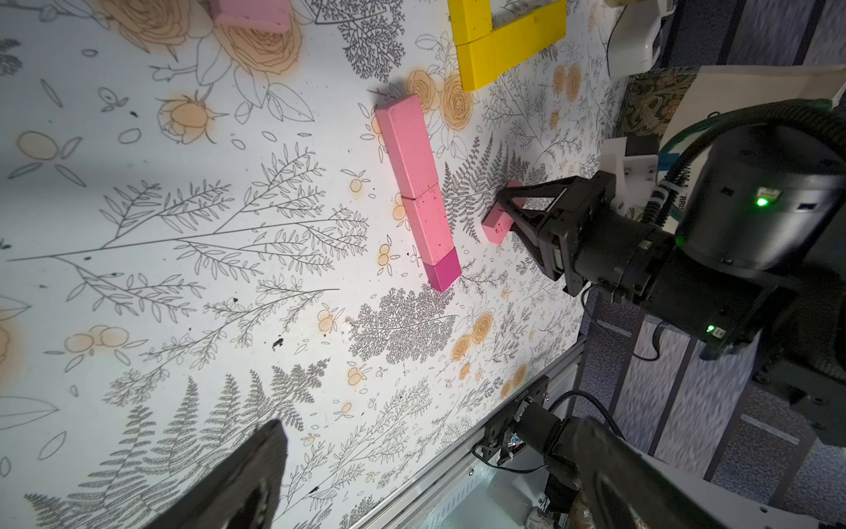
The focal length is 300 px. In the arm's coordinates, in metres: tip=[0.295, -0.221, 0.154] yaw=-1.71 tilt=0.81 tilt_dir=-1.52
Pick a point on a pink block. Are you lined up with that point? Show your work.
Pink block: at (403, 133)
Spot straight below the gripper: (273, 299)
Offset right in the picture ≈ 0.089 m
Offset up in the picture ≈ 0.091 m
Picture right, in the arm's axes = (cos(yaw), sin(yaw)) = (cos(-1.71), sin(-1.71)) = (-0.139, -0.990)
Picture up, in the arm's axes = (-sin(yaw), cos(yaw)) = (0.990, -0.139)
Move = offset right × picture right + offset up × picture up = 0.089 × (-0.139, -0.990) + 0.091 × (0.990, -0.139) = (0.078, -0.101) m
Target = tip + move = (0.295, -0.221) + (0.078, -0.101) = (0.373, -0.322) m
Length of the move = √(0.078² + (-0.101)²) = 0.128 m
Lined up (within 0.02 m)? 0.128 ≥ 0.02, so no
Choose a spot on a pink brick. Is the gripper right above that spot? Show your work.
Pink brick: at (442, 274)
Spot straight below the gripper: (273, 299)
Offset right in the picture ≈ 0.134 m
Offset up in the picture ≈ -0.017 m, ignoring height (the point only appears above the landing spot because of the viewpoint)
Picture right, in the arm's axes = (cos(yaw), sin(yaw)) = (cos(-1.71), sin(-1.71)) = (-0.139, -0.990)
Picture up, in the arm's axes = (-sin(yaw), cos(yaw)) = (0.990, -0.139)
Move = offset right × picture right + offset up × picture up = 0.134 × (-0.139, -0.990) + (-0.017) × (0.990, -0.139) = (-0.035, -0.130) m
Target = tip + move = (0.295, -0.221) + (-0.035, -0.130) = (0.260, -0.351) m
Length of the move = √((-0.035)² + (-0.130)²) = 0.135 m
Lined up (within 0.02 m)? 0.135 ≥ 0.02, so no
